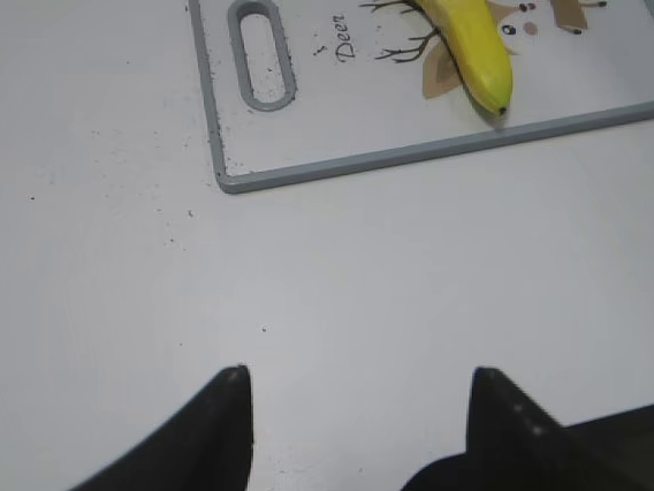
Input: how far should the hand go to the side and up or down to be in front of the printed deer drawing seen at (441, 77)
Options: 63 mm right, 52 mm up | 63 mm right, 52 mm down | 63 mm left, 52 mm up | 63 mm left, 52 mm down
Output: 63 mm right, 52 mm up
Input: Tell me how much farther the gripper must advance to line up with the printed deer drawing seen at (441, 77).
Options: 180 mm | 339 mm
Output: 339 mm
